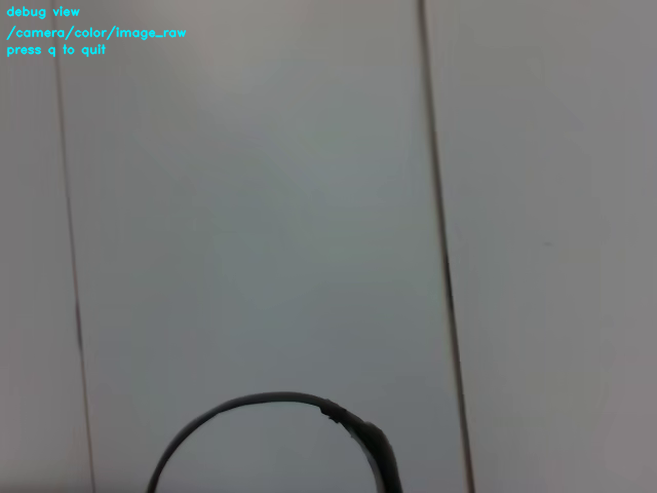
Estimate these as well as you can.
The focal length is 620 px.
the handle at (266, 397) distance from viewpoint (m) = 0.57
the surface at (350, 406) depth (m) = 0.54
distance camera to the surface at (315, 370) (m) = 0.55
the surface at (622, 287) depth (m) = 0.45
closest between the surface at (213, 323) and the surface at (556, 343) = surface at (556, 343)
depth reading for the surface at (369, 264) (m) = 0.53
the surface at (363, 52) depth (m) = 0.53
